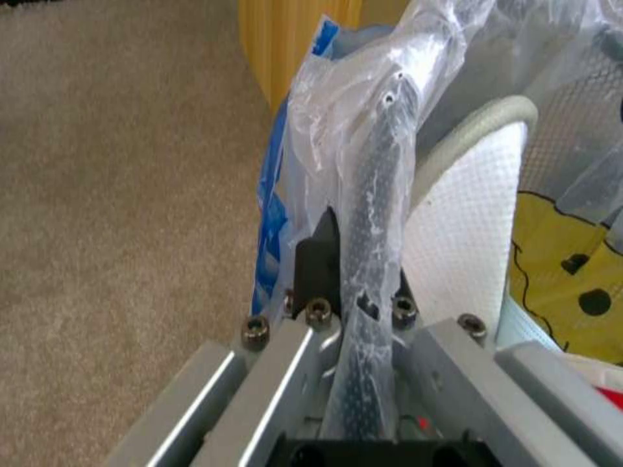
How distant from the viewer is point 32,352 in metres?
0.39

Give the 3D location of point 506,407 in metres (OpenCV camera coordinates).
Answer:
(0.043, 0.028, 0.068)

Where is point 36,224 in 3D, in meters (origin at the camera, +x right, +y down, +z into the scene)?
(-0.401, -0.011, 0.458)

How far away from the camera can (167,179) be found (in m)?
0.52

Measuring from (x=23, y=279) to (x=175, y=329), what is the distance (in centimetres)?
21.4

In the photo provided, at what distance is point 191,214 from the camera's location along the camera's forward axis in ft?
1.63

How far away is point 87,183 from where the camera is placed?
0.50 m

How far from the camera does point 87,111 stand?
56.2 cm

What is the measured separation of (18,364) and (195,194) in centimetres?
27.2

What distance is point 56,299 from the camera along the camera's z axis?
0.42 m

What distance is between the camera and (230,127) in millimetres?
588

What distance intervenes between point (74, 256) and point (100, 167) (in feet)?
0.42

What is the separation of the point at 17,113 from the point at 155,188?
27.7 cm

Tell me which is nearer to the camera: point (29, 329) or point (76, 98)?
point (29, 329)

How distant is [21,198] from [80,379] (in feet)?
0.82

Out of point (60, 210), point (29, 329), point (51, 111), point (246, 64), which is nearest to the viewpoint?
point (29, 329)

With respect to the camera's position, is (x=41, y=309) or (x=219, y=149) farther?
(x=219, y=149)

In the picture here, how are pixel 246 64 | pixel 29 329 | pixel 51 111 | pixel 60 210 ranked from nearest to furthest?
pixel 29 329, pixel 60 210, pixel 51 111, pixel 246 64

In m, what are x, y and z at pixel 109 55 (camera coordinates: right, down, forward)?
(-0.404, -0.273, 0.633)

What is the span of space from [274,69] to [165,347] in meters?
0.39

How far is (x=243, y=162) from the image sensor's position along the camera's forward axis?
0.56 metres

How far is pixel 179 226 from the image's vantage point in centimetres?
48.6

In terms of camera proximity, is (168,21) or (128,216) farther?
(168,21)
